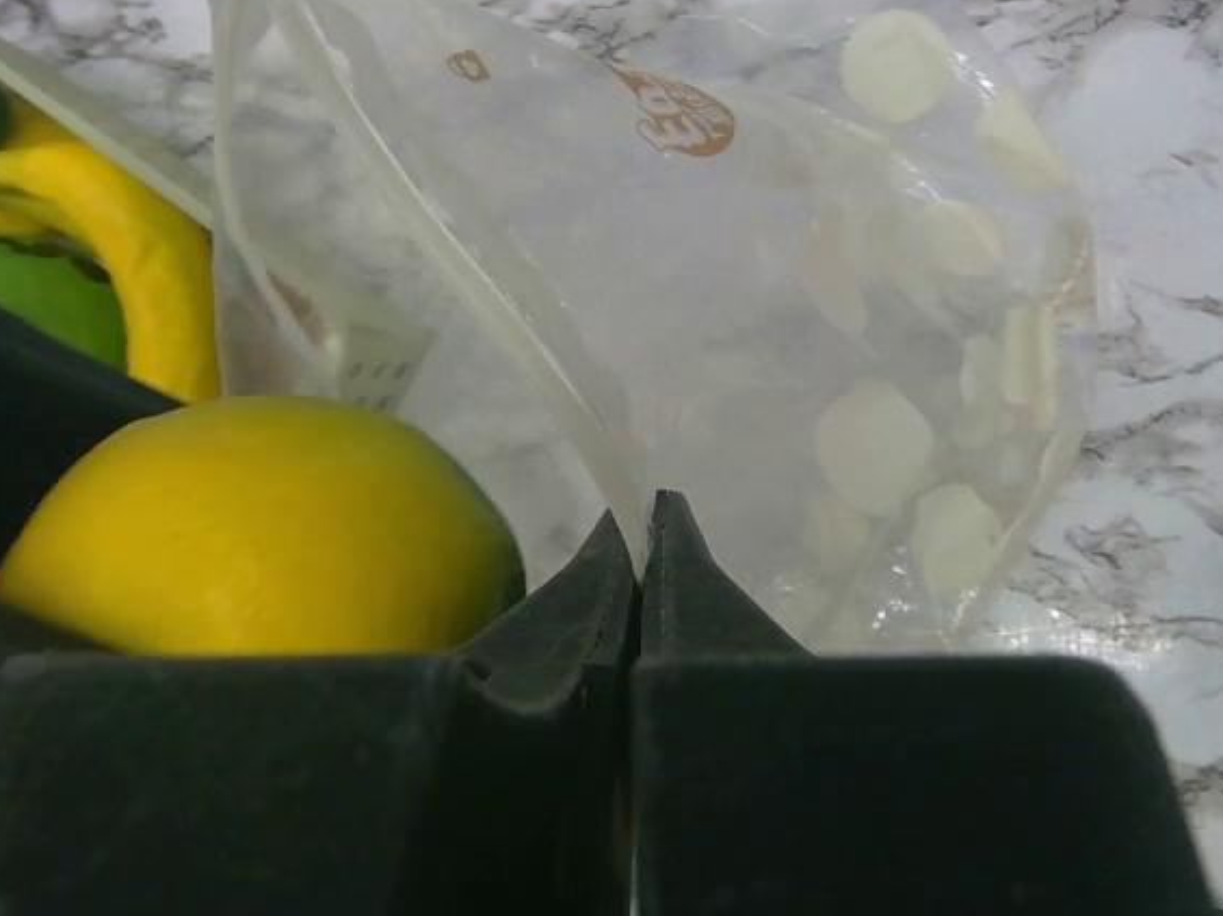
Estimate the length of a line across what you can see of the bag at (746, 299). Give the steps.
Physical size ≈ 31.4 cm
Edges: (217, 249), (1092, 333)
Size in the image = √((1092 - 217)² + (333 - 249)²) = 879 px
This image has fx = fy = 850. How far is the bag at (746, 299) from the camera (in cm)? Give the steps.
Distance = focal length × physical size / size in the image = 850 × 31.4 / 879 = 30.4 cm
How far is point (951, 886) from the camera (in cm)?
2.9
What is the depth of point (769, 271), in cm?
30.3
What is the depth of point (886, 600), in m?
0.308
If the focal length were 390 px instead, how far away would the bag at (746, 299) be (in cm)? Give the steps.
Distance = focal length × physical size / size in the image = 390 × 31.4 / 879 = 13.9 cm
